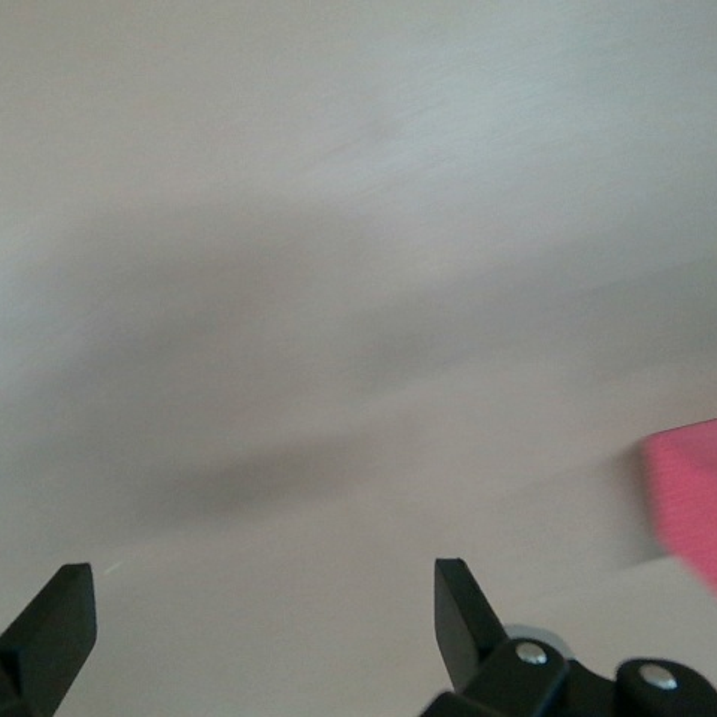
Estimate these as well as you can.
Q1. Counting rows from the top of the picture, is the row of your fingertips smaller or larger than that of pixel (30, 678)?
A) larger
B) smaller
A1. B) smaller

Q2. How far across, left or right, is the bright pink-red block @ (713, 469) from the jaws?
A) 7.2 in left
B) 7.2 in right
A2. B) 7.2 in right

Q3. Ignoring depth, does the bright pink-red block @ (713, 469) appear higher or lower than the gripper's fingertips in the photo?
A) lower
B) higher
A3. B) higher

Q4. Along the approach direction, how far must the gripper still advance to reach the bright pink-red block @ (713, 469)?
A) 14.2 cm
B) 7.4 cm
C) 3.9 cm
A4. B) 7.4 cm

